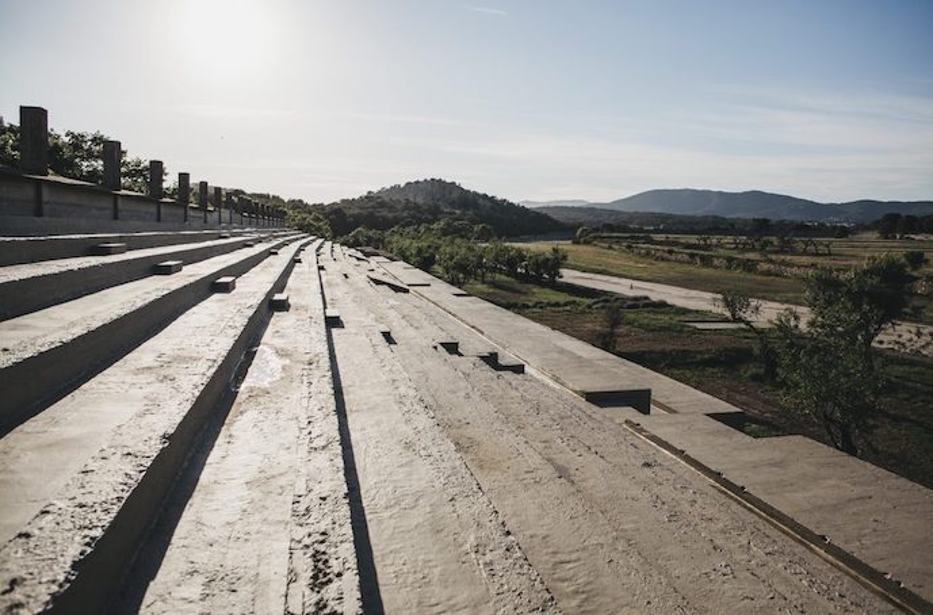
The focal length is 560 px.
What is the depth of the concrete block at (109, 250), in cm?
502.0
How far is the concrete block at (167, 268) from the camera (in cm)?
551.6
